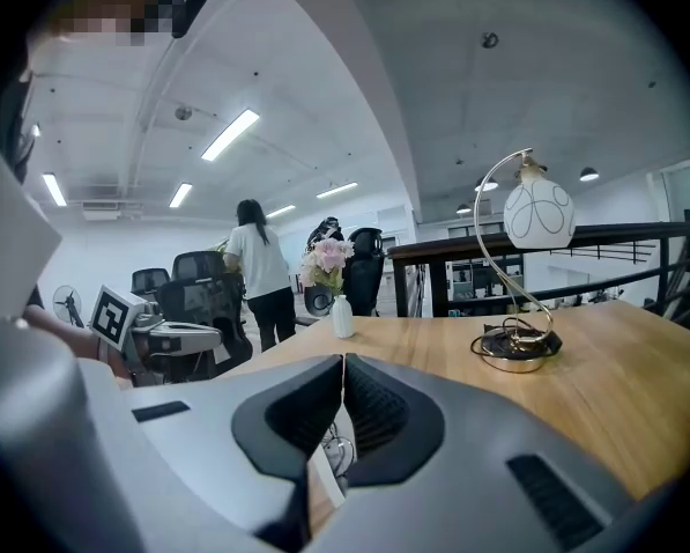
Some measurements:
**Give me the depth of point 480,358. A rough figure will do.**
~0.3 m

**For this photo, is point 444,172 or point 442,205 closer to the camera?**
point 444,172

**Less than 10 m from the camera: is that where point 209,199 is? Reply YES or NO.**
YES

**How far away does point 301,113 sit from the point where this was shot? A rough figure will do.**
~2.3 m

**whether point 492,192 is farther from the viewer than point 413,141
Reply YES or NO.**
YES

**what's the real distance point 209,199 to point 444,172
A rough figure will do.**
~6.8 m

